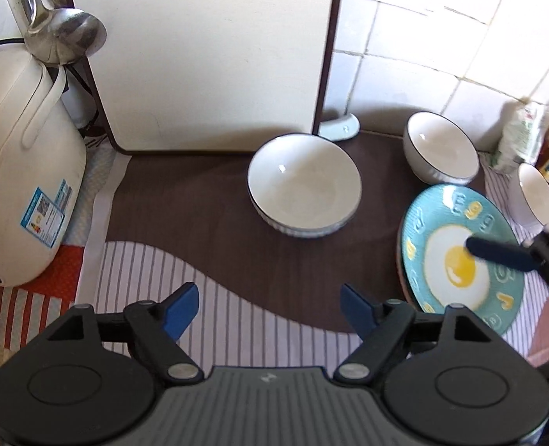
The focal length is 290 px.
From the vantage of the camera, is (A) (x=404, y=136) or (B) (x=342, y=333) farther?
(A) (x=404, y=136)

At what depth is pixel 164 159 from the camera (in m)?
0.362

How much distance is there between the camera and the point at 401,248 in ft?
0.901

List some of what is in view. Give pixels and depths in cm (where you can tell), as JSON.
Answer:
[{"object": "large white bowl", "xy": [304, 184], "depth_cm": 32.7}, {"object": "smaller bowl", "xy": [441, 147], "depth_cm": 36.5}, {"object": "striped mat", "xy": [224, 330], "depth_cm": 27.8}, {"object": "teal egg plates", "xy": [462, 251]}, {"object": "cutting board", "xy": [205, 64], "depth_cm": 26.3}]

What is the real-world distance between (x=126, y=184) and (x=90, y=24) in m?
0.208

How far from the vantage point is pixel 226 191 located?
345 millimetres

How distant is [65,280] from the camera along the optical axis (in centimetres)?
28.4

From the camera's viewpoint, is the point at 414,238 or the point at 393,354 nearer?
the point at 393,354

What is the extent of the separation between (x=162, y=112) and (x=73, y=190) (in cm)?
15.0

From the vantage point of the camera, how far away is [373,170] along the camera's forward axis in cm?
37.3

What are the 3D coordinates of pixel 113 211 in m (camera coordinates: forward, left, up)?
(0.323, 0.200, 0.013)

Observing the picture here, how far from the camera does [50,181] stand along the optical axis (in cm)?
24.9

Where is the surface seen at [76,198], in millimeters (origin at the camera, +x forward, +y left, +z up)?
(316, 258, 32)

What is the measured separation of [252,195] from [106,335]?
0.690 feet

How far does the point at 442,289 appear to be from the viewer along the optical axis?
0.931ft

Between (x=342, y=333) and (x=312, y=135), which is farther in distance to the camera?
(x=312, y=135)

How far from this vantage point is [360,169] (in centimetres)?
37.1

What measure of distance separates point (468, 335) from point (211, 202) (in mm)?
304
